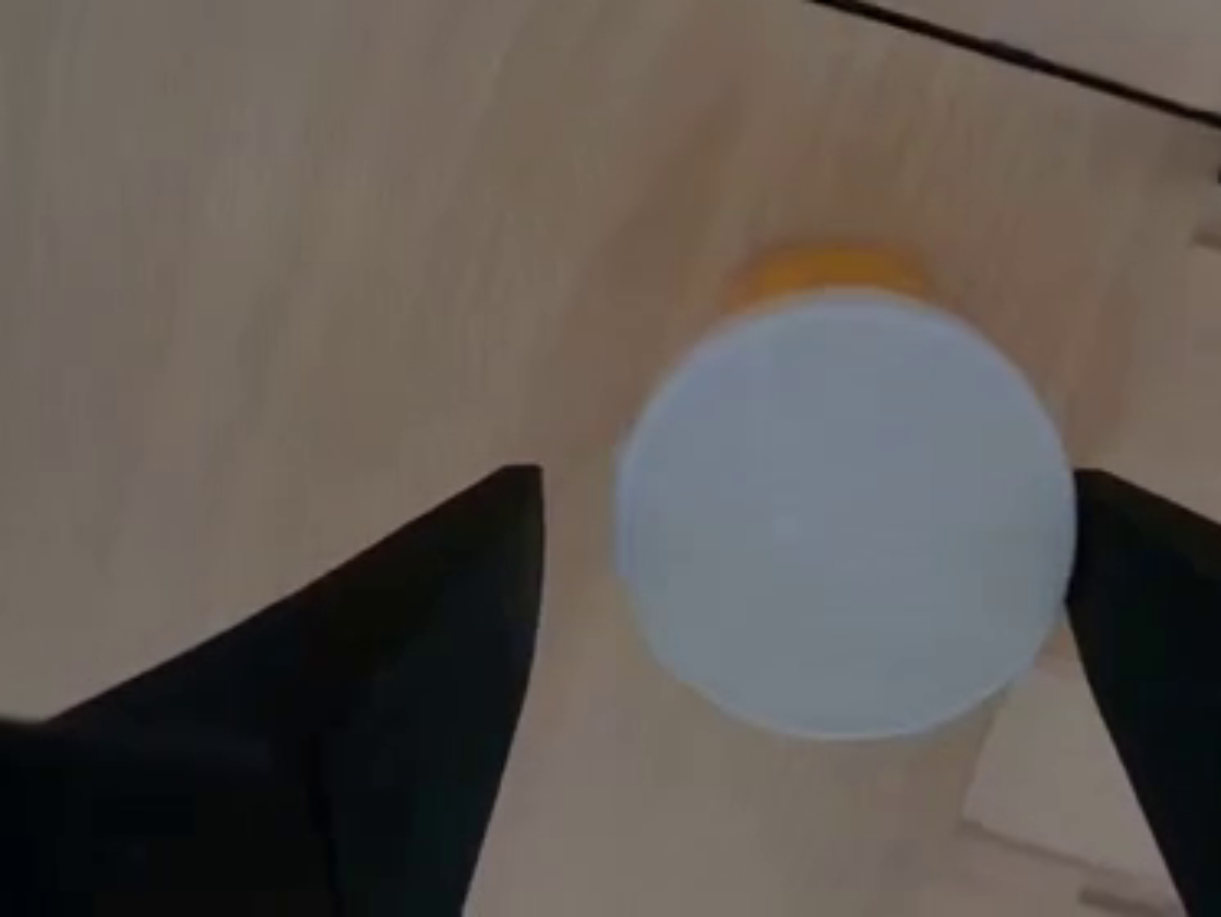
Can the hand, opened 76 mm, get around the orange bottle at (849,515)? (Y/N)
Y
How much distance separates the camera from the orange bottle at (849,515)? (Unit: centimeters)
roughly 10.3 cm
